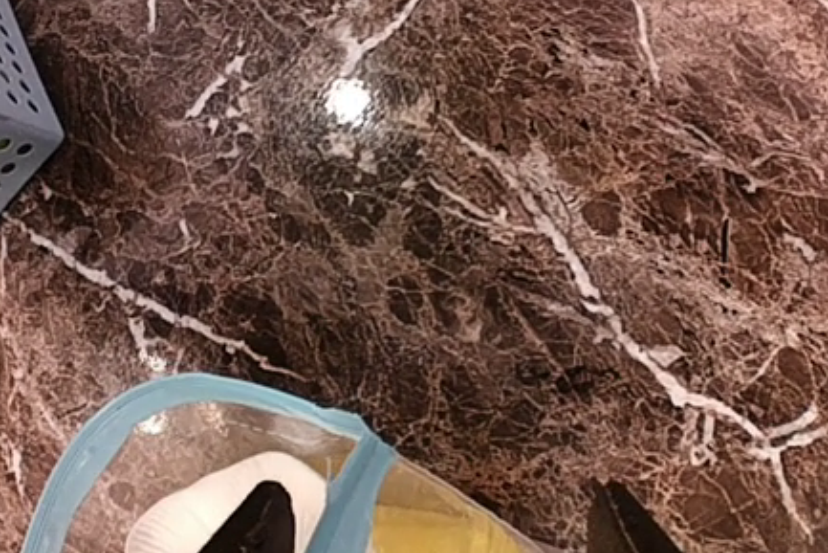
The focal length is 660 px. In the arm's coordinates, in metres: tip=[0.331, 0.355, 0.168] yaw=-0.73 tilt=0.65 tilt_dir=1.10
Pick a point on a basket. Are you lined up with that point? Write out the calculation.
Basket: at (0, 129)
Going straight down, the gripper lands at: (518, 388)
Error right in the image ≈ -0.228 m
Error up in the image ≈ 0.105 m
Image right, in the arm's axes = (cos(yaw), sin(yaw)) = (cos(-0.73), sin(-0.73)) = (0.745, -0.667)
Image up, in the arm's axes = (-sin(yaw), cos(yaw)) = (0.667, 0.745)
Move = error right · image right + error up · image up = -0.228 · (0.745, -0.667) + 0.105 · (0.667, 0.745) = (-0.100, 0.230) m
Target = tip + move = (0.331, 0.355) + (-0.100, 0.230) = (0.231, 0.585) m
Distance to move = √((-0.100)² + 0.230²) = 0.251 m
Lined up (within 0.02 m)? 0.251 ≥ 0.02, so no
